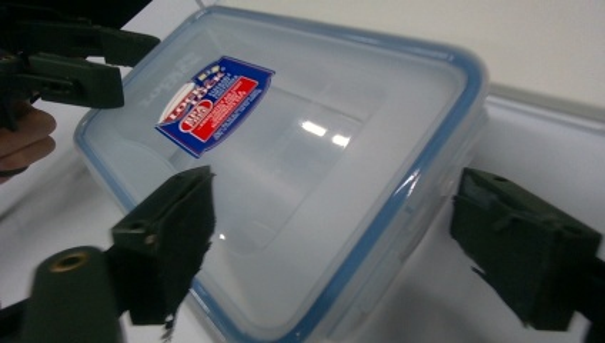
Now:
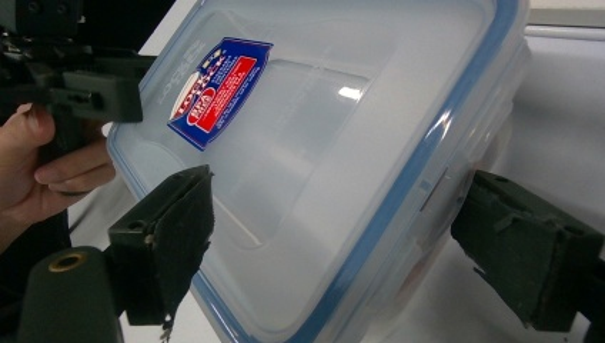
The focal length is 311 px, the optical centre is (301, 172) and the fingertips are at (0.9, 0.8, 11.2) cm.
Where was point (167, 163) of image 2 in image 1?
[154, 167]
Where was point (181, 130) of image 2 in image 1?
[173, 136]
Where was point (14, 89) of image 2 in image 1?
out of view
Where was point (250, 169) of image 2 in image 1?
[248, 182]
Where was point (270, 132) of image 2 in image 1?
[270, 151]
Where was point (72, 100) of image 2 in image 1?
[46, 87]
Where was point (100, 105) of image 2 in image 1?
[81, 93]
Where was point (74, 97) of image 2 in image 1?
[50, 84]
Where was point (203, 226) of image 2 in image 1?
[204, 227]
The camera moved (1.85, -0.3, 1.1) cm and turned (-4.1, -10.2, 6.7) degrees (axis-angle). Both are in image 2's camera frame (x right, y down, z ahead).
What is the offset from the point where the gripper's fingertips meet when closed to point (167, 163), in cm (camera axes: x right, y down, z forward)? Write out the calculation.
In image 1: (154, 167)
Lens distortion: small
Without the rotation = (154, 167) rotated by (4.1, 10.2, -6.7) degrees = (216, 159)
Parallax in x = 216 − 167 = 49 px
Pixels from centre = 216 − 301 = -85 px
Depth = (focal length × move right − pixels from centre × move ahead) ÷ parallax = (311 × 1.85 − (-85) × 1.1) ÷ 49 = (575.35 − (-93.5)) ÷ 49 = 668.85 ÷ 49 = 13.7 cm
Right of the camera = (x − centre x) × depth ÷ focal length = (167 − 301) × 13.7 ÷ 311 = -5.9 cm
Down from the camera = (y − centre y) × depth ÷ focal length = (163 − 172) × 13.7 ÷ 311 = -0.4 cm
From the fingertips = (right, down, depth) − fingertips = (-5.9, -0.4, 13.7) − (0.9, 0.8, 11.2) = (-6.8, -1.2, 2.5) cm
Is that point where the fingertips would close? no
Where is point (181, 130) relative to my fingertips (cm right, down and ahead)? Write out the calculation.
In image 1: (173, 136)
Lens distortion: small
Without the rotation = (173, 136) rotated by (4.1, 10.2, -6.7) degrees = (229, 127)
Parallax in x = 229 − 181 = 48 px
Pixels from centre = 229 − 301 = -72 px
Depth = (focal length × move right − pixels from centre × move ahead) ÷ parallax = (311 × 1.85 − (-72) × 1.1) ÷ 48 = (575.35 − (-79.2)) ÷ 48 = 654.55 ÷ 48 = 13.6 cm
Right of the camera = (x − centre x) × depth ÷ focal length = (181 − 301) × 13.6 ÷ 311 = -5.2 cm
Down from the camera = (y − centre y) × depth ÷ focal length = (130 − 172) × 13.6 ÷ 311 = -1.8 cm
From the fingertips = (right, down, depth) − fingertips = (-5.2, -1.8, 13.6) − (0.9, 0.8, 11.2) = (-6.1, -2.6, 2.4) cm
Is that point where the fingertips would close? no
